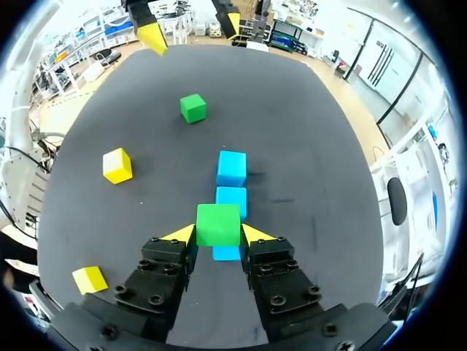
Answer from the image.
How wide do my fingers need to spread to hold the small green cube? about 1.1 inches
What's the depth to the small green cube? about 3.8 inches
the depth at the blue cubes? about 6.4 inches
